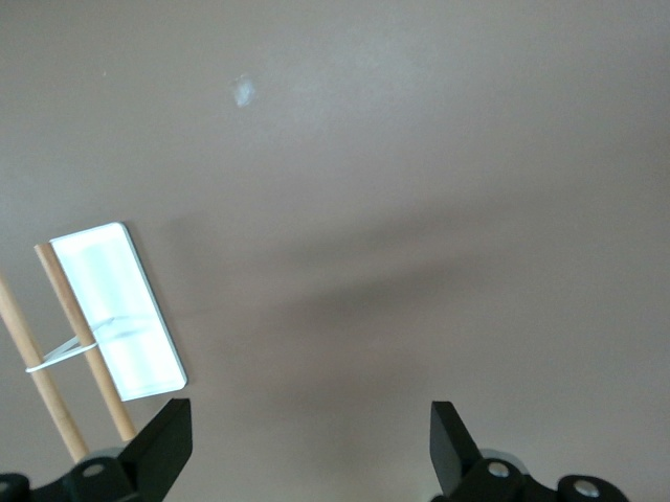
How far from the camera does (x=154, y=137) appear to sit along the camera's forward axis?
0.471 metres

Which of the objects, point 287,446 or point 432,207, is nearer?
point 432,207

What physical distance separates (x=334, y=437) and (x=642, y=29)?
23.57 inches

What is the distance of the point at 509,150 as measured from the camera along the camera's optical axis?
45.1cm

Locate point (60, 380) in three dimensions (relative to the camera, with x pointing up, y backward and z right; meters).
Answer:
(-0.174, -0.561, -0.388)

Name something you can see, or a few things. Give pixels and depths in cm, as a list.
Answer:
- white tray (115, 309): 52.7 cm

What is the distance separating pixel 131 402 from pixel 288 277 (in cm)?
29.7

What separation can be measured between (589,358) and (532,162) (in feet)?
0.859

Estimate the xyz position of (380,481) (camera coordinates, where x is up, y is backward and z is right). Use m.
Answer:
(-0.325, -0.578, 0.060)

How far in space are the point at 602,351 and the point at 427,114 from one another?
1.207 feet

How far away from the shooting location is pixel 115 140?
47.4 centimetres

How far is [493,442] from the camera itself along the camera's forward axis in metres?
0.550

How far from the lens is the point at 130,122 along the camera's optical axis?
468 millimetres

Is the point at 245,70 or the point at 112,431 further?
the point at 112,431

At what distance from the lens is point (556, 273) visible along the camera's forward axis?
0.484m

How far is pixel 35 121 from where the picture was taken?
47.4cm

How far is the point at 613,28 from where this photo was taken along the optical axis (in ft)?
1.360

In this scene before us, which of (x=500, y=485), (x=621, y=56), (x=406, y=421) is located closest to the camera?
(x=500, y=485)
